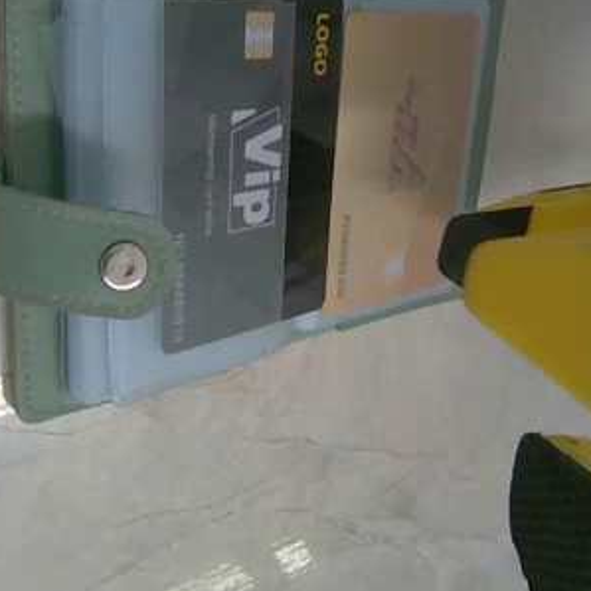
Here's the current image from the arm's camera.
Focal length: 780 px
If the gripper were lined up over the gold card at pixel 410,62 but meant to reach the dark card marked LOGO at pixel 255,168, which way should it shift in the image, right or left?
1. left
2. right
1
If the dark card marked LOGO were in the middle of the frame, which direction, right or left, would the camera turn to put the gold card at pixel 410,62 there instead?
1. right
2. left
1
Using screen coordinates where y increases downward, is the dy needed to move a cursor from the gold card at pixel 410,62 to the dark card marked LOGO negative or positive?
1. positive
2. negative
1
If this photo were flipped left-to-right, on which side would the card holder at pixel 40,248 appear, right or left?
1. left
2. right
2
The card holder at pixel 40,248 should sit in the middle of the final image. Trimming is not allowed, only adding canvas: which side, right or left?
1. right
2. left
2
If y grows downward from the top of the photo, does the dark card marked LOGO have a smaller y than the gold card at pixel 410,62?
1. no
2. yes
1
